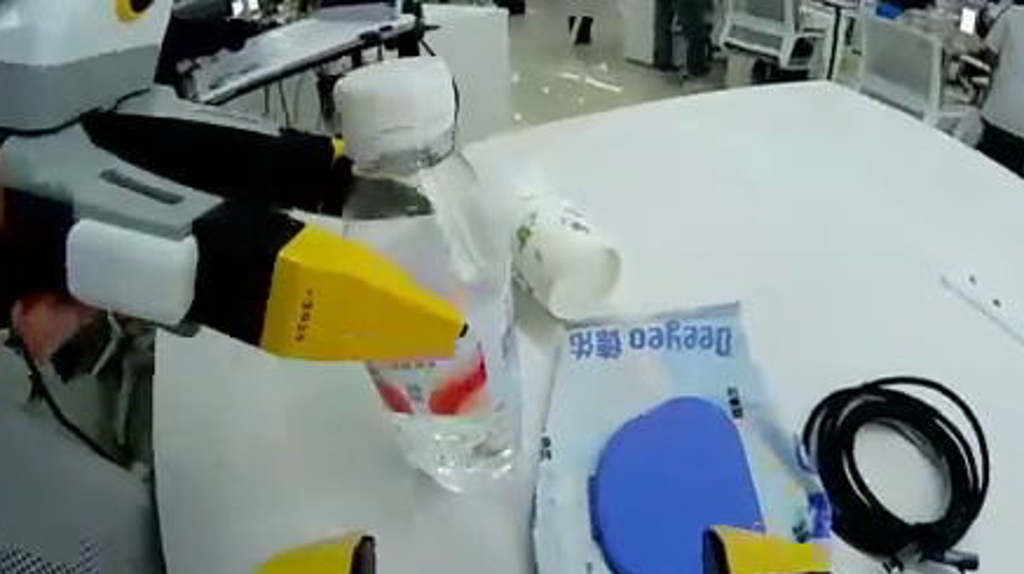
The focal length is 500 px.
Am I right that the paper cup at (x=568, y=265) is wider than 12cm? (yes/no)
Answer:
no
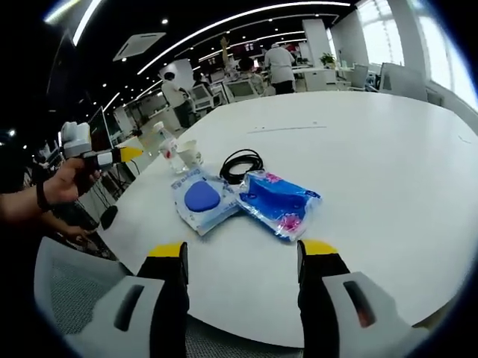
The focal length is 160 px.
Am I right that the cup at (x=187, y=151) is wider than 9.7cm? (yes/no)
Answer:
no
